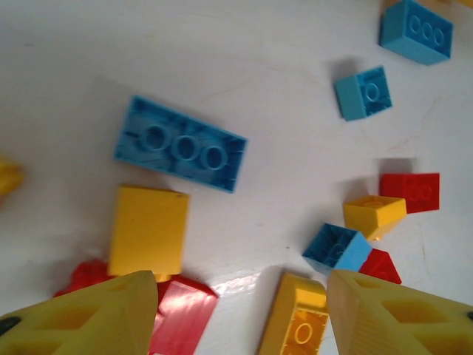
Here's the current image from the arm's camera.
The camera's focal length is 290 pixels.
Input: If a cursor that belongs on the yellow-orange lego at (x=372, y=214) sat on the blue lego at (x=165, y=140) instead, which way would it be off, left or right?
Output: Left.
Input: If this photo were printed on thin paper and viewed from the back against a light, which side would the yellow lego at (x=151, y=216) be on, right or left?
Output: Right.
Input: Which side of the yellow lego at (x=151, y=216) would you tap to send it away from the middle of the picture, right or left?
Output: Right.
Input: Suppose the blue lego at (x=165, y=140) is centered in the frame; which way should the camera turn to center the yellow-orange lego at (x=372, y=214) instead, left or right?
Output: Right.
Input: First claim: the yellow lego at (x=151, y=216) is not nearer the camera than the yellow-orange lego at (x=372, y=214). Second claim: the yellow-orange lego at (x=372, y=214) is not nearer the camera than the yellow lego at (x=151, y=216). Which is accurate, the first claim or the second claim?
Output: The second claim.
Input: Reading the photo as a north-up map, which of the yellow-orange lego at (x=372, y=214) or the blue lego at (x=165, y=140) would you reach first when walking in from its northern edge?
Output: The blue lego.
